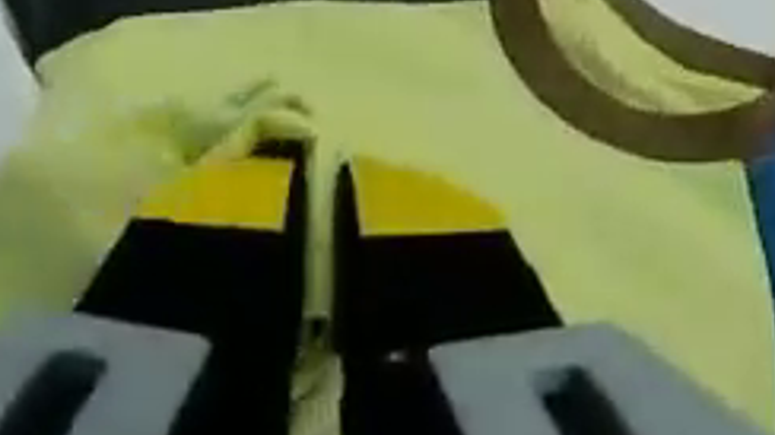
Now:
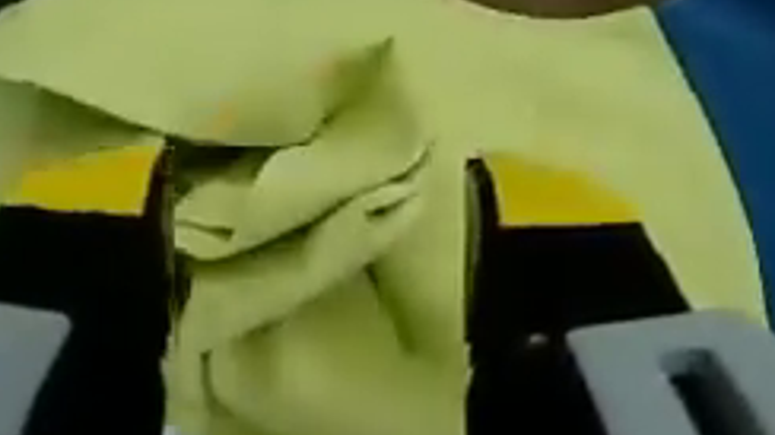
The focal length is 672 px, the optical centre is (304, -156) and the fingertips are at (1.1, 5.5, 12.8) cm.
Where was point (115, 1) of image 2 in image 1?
[203, 48]
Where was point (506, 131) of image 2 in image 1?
[577, 267]
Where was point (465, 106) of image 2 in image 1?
[542, 233]
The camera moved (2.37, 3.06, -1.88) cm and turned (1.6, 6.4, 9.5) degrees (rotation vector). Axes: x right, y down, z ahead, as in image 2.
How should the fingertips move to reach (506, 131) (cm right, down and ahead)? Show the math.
Match in image 1: (577, 267)
Lens distortion: too large to triangulate
Depth ~ 18.1 cm
Right of the camera ~ 6.0 cm
Down from the camera ~ 8.6 cm
From the fingertips = (right, down, depth) - fingertips = (6.0, 8.6, 18.1) - (1.1, 5.5, 12.8) = (4.9, 3.1, 5.3) cm
If I closed now, would that point be between the fingertips? no
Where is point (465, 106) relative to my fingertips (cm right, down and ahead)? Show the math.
Match in image 1: (542, 233)
Lens distortion: too large to triangulate
Depth ~ 19.3 cm
Right of the camera ~ 5.0 cm
Down from the camera ~ 8.1 cm
From the fingertips = (right, down, depth) - fingertips = (5.0, 8.1, 19.3) - (1.1, 5.5, 12.8) = (3.9, 2.6, 6.5) cm
If I closed now, would that point be between the fingertips? no
